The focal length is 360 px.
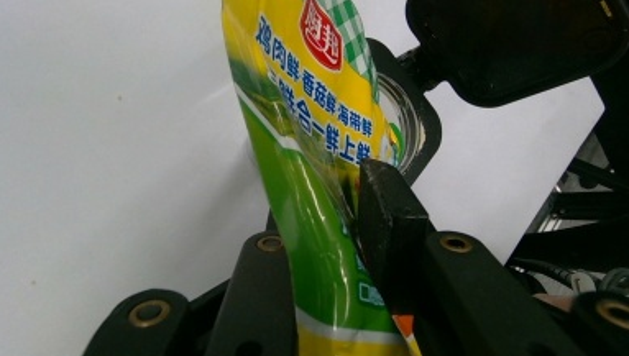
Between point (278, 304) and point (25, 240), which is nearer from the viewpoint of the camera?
point (278, 304)

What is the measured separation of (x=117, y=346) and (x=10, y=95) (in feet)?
0.640

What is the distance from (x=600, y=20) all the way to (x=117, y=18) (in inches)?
9.25

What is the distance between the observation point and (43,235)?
0.183 meters

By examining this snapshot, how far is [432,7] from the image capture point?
6.62 inches

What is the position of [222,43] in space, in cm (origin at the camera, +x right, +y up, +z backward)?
(-6.0, 8.7, -23.1)

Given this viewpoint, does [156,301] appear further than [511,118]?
No

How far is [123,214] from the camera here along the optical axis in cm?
20.0

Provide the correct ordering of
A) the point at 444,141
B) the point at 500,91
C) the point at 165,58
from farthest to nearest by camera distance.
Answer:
the point at 444,141 > the point at 165,58 > the point at 500,91

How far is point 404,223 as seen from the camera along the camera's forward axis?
7.6 cm

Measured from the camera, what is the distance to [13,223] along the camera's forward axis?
0.584 ft

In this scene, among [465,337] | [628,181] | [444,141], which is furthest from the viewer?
[628,181]

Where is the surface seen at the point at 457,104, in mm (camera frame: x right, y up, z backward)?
(124, 64, -314)

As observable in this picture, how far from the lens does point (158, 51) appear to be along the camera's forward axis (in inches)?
8.42

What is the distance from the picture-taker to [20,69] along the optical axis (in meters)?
0.184

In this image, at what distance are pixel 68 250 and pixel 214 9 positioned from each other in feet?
0.555

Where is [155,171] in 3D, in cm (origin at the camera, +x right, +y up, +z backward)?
(-9.4, 0.4, -20.9)

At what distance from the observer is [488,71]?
174 millimetres

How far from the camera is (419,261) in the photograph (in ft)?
0.257

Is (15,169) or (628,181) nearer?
(15,169)

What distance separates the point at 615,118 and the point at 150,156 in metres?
1.468

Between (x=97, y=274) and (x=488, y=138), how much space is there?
0.323 metres
